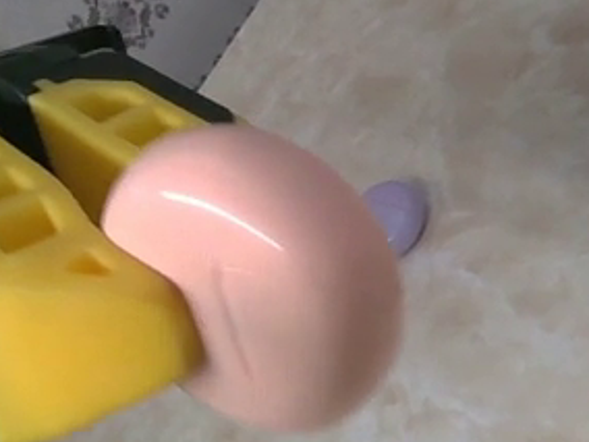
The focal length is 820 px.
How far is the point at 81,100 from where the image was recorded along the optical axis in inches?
6.20

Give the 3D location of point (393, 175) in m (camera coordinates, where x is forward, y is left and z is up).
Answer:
(0.506, -0.062, 0.029)

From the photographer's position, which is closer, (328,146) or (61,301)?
(61,301)

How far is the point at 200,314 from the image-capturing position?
11.9 cm

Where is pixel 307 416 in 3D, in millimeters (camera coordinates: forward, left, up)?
(120, -2, -28)

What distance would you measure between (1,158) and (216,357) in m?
0.051

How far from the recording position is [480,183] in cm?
45.4

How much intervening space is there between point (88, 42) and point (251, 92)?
0.473m

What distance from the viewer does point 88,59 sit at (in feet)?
0.565

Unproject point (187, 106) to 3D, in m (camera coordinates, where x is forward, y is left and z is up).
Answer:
(0.159, 0.020, 0.022)

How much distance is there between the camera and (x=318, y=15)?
2.174 feet

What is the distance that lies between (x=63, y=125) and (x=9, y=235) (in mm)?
32

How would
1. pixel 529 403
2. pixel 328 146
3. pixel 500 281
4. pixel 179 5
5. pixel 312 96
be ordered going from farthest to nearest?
pixel 179 5, pixel 312 96, pixel 328 146, pixel 500 281, pixel 529 403

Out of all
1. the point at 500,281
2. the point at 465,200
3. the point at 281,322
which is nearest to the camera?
the point at 281,322

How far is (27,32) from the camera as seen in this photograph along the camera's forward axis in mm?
706

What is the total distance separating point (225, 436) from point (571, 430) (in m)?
0.216

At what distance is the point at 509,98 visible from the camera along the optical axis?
1.547 feet

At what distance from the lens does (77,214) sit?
0.127m

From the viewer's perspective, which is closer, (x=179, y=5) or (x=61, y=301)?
(x=61, y=301)

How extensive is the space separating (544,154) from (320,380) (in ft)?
1.151

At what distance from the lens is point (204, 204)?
11.0 centimetres

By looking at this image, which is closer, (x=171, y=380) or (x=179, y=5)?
(x=171, y=380)

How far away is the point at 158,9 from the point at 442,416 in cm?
51.0
